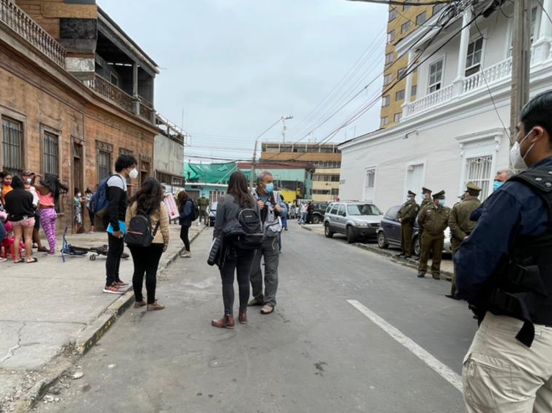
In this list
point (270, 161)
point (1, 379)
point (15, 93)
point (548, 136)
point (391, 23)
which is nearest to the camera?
point (548, 136)

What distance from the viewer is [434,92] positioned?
18.8 meters

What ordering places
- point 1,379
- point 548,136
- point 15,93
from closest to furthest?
point 548,136, point 1,379, point 15,93

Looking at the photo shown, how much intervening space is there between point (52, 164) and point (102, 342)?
10.4m

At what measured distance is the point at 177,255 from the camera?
10.6 metres

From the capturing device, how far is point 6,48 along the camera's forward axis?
999 cm

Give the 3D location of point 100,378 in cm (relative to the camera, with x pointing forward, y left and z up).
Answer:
(335, 149, -146)

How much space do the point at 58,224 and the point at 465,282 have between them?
13.7m

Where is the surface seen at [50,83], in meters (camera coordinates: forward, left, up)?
(12.48, 6.78, 3.65)

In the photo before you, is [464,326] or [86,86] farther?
[86,86]

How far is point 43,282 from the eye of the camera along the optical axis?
20.5 ft

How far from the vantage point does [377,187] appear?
2212cm

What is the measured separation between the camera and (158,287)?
23.0ft

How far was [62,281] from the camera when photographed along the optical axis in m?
6.40

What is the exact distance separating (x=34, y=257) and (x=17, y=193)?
184 cm

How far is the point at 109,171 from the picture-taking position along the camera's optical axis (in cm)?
1760

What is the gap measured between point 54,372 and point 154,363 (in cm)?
86

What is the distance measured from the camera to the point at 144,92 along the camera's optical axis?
23730mm

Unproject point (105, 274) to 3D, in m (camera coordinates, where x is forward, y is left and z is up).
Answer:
(7.26, 3.08, -1.23)

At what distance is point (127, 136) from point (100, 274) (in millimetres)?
13593

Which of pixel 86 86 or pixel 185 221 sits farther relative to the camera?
pixel 86 86

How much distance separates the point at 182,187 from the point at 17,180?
78.8 feet
